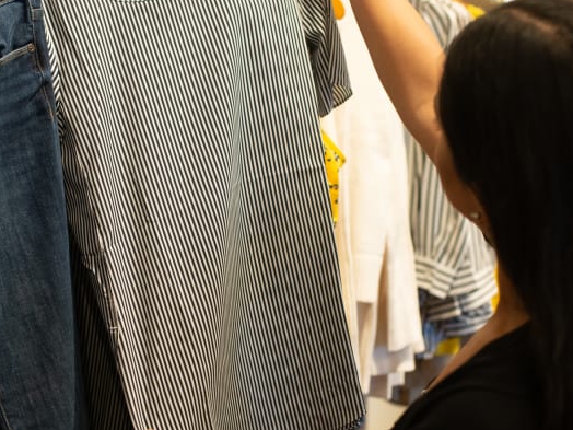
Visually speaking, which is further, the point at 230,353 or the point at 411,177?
the point at 411,177

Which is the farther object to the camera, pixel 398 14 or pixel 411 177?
pixel 411 177

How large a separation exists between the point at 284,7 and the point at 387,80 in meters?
0.21

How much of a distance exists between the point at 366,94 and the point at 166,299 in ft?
2.58

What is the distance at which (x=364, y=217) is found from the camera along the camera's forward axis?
67.3 inches

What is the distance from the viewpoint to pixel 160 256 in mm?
1094

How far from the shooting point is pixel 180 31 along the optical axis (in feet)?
3.75

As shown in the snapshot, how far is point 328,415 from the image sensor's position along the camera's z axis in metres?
1.24

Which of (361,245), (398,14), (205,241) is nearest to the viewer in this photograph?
(205,241)

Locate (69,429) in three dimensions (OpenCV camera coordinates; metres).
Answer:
(-0.22, 0.22, 0.98)

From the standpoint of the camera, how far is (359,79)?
1780 millimetres

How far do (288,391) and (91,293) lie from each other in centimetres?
30

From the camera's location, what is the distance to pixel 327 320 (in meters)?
1.25

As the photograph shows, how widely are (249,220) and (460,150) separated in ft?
1.21

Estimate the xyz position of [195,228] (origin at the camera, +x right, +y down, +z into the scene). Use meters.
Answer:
(-0.10, 0.01, 1.13)

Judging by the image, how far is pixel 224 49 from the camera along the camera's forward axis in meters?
1.18

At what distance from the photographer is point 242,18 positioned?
1.20m

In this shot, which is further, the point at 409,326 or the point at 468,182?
the point at 409,326

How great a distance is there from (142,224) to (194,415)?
0.22 m

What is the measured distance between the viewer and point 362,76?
1787 mm

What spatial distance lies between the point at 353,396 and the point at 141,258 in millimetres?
343

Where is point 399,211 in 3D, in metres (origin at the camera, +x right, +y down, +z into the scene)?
(0.20, 0.00, 1.80)

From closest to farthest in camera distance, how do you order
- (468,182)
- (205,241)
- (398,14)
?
(468,182) < (205,241) < (398,14)
